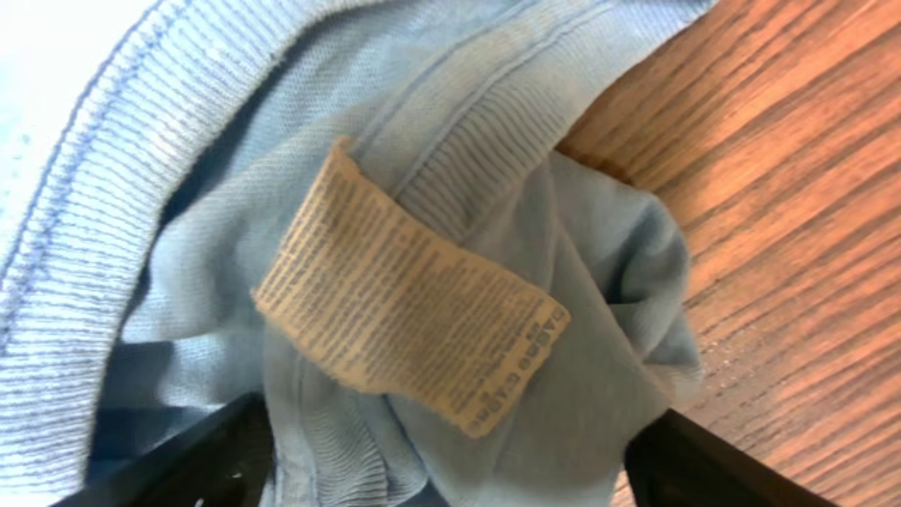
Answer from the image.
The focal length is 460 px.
(1) Need the left-right offset of the cloth @ [458, 83] wrt the fingertips. Roughly is fine. Say it as you would aloud.
Solution: right: two millimetres
(2) Estimate how much forward motion is left before the fingertips draw level with the cloth @ [458, 83]. Roughly is fine. Say it as you would aloud.
Solution: seventeen millimetres
(3) Does the hand's line of travel pass the label @ [468, 326] at a distance of 43 millimetres or less?
Solution: yes
(4) For alignment with the cloth @ [458, 83], how much vertical motion in the tool frame does the gripper need? Roughly is fine. Say it as you would aloud.
Solution: up: sixty-four millimetres
